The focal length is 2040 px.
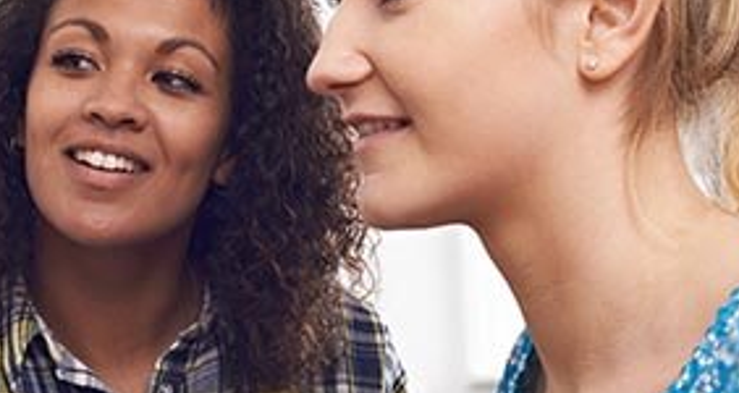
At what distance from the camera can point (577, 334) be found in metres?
1.11

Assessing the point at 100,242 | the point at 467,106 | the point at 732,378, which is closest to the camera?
the point at 732,378

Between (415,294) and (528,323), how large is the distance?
7.33 feet

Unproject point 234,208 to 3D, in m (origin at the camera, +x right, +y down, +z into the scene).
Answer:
(-0.10, 0.01, 1.57)

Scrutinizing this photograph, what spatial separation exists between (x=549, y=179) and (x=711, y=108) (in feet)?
0.34

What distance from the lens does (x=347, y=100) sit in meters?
1.13

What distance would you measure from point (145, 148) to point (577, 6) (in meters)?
0.46

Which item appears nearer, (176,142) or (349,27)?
(349,27)

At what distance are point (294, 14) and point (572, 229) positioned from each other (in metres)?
0.55

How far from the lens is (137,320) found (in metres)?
1.52

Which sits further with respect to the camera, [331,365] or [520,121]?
[331,365]

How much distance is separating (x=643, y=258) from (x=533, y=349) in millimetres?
177

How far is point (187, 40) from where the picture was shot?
1.51 m

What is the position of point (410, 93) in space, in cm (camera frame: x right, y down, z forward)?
(2, -5, 109)

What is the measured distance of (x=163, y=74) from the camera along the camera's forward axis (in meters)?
1.51

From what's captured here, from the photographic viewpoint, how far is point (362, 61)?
1108 mm

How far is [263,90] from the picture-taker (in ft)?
5.13

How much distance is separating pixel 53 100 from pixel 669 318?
605 millimetres

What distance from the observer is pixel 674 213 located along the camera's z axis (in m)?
1.08

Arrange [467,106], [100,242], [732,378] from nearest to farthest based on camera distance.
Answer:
[732,378] → [467,106] → [100,242]

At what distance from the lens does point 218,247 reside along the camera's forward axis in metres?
1.57

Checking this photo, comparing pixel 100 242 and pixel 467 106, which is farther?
pixel 100 242

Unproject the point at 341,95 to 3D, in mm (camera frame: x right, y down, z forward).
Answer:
(-15, -55, 1125)
